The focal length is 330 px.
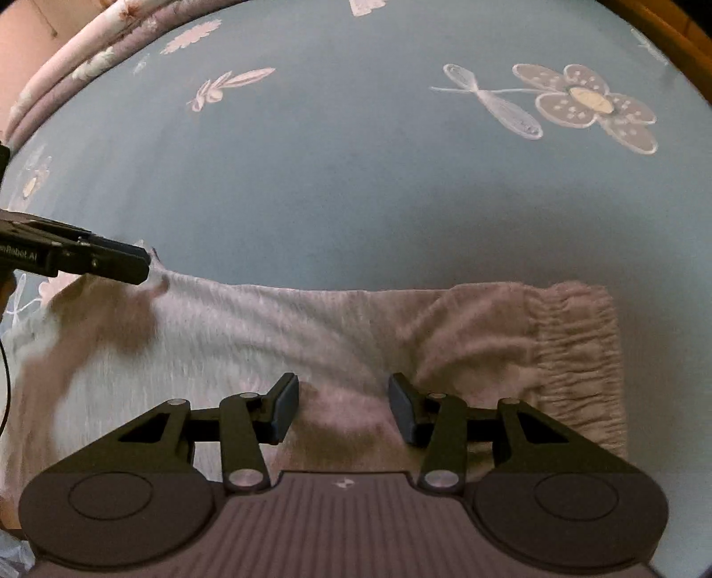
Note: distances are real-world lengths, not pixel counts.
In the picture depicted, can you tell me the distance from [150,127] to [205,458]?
41.3 centimetres

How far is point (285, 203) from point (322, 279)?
0.070 m

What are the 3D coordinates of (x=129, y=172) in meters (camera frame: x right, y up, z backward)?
(-0.260, 0.158, -0.297)

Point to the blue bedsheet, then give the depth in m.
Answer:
(356, 200), 0.207 m

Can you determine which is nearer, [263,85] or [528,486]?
[528,486]

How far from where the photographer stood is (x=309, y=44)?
1.048 feet

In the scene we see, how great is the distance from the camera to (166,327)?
0.583ft

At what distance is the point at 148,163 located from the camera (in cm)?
29.0

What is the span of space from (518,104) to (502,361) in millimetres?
227

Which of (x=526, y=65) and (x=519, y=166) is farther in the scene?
(x=526, y=65)

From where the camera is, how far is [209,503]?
0.162 feet

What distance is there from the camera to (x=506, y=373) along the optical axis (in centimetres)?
12.9

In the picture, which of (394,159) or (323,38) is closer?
(394,159)

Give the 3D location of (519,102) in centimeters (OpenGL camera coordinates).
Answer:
(14.4, 17.7, -21.8)

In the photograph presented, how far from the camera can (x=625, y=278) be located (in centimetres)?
15.2

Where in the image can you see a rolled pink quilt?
(67, 67)

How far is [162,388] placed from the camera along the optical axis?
0.532ft

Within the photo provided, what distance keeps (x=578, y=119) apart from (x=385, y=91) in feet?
0.576

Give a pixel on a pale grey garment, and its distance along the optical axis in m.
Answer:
[267, 334], 0.164 m

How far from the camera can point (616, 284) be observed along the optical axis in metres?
0.152
